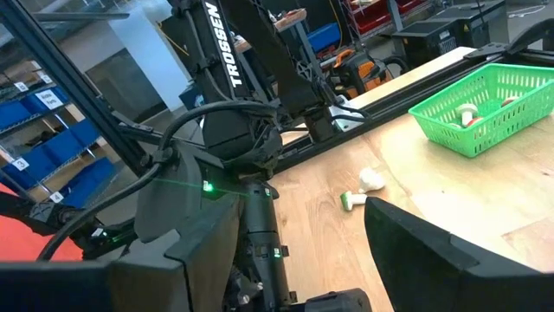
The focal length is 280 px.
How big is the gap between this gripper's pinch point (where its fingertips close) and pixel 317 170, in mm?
425

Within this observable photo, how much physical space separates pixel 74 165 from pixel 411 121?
426.4 centimetres

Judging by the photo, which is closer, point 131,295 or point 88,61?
point 131,295

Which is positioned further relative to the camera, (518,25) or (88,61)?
(88,61)

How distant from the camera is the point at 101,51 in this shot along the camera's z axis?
4.34m

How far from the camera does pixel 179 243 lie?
66mm

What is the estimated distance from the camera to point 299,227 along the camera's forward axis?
42.5cm

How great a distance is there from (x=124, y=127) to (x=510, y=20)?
11.277ft

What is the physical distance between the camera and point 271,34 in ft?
1.40

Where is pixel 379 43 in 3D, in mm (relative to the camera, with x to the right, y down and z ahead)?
(1308, -1445, 3572)

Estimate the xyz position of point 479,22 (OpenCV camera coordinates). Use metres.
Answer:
(1.258, -0.834, 1.734)

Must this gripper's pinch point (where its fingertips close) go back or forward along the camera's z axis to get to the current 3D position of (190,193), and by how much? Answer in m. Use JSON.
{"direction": "forward", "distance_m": 0.085}

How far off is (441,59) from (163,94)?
4.64m

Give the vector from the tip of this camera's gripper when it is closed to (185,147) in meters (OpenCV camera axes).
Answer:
(-0.083, -0.026, 0.113)

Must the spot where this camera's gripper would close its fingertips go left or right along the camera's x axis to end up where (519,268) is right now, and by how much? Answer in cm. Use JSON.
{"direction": "right", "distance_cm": 4.1}

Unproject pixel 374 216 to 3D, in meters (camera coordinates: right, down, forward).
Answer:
(0.033, 0.020, 0.096)

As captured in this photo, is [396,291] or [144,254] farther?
[396,291]

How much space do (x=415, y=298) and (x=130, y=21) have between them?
513.5 centimetres

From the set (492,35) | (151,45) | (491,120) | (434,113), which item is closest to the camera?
(491,120)

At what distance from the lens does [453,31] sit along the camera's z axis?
5.964 ft

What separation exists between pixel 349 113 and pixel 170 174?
1.502 ft

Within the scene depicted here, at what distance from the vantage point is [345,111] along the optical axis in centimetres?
59.8

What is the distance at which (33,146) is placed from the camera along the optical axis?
3139 millimetres

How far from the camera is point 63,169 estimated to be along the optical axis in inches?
139.13

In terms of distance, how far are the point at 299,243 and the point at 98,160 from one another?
4.12m

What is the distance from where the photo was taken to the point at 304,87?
0.50 m

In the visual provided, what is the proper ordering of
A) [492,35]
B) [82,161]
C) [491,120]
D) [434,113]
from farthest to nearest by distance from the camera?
[82,161] > [492,35] > [434,113] > [491,120]
